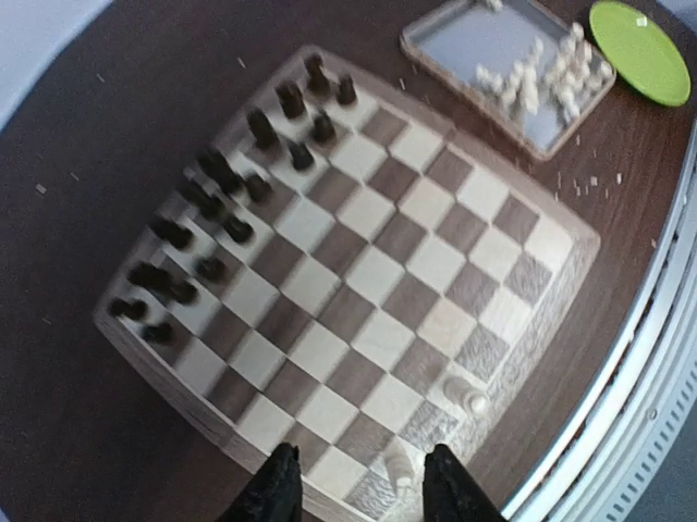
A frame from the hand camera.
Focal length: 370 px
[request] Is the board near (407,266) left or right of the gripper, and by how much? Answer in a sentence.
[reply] Measured left/right from the fingertips, the board near (407,266) sits 3.0 cm right.
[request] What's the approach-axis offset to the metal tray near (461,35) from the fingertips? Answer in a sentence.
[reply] The axial distance from the jaws to the metal tray near (461,35) is 30.2 cm.
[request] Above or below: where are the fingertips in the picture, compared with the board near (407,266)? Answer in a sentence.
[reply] The fingertips appear below the board near (407,266) in the picture.
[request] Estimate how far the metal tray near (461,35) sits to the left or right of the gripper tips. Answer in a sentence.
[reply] To line the gripper up with the metal tray near (461,35), it needs to move 9.6 cm right.
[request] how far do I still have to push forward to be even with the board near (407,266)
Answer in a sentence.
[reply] The board near (407,266) lies ahead of the gripper tips, along the gripper axis, by 15.6 cm.
